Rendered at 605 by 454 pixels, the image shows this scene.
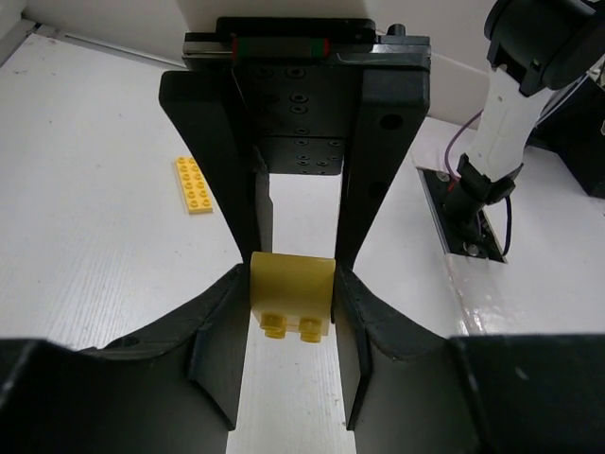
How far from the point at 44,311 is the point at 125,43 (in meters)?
0.545

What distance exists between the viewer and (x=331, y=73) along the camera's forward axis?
4.46 inches

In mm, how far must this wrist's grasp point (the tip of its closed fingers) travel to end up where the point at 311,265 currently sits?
12

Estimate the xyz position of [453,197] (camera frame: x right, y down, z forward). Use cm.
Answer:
(25.2, -6.0, 62.7)

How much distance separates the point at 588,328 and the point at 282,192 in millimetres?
549

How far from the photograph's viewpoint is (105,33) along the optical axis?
67.0 cm

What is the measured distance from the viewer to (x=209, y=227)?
482 mm

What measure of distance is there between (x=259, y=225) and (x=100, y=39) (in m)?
0.721

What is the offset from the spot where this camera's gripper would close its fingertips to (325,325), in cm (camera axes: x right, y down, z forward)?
(1.4, 2.2, 0.1)

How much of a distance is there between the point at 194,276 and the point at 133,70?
0.413m

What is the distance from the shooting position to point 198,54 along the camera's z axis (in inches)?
4.59

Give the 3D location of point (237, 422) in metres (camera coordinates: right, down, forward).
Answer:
(-0.065, 0.183, 0.355)

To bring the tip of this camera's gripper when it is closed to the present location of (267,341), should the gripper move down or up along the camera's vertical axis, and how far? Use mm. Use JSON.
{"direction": "down", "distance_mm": 107}

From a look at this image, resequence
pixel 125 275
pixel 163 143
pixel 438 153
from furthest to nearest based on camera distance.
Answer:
1. pixel 438 153
2. pixel 163 143
3. pixel 125 275

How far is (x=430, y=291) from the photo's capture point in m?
0.541

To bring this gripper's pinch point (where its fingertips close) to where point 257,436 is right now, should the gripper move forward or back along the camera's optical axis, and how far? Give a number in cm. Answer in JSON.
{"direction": "forward", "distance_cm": 20.5}

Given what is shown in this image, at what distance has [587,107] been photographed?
86.7cm

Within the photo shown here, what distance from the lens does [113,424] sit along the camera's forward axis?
5.0cm

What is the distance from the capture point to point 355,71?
11.2 centimetres

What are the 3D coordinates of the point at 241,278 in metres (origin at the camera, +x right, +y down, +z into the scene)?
(-0.022, 0.016, 0.127)

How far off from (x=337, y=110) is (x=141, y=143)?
47.6 centimetres

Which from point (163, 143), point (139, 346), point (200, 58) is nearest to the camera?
point (139, 346)

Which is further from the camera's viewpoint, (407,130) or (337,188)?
(337,188)

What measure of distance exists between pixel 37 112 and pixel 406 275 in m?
0.567

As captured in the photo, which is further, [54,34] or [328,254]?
[54,34]

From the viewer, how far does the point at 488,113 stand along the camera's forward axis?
0.445 meters

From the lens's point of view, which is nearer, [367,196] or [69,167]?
[367,196]
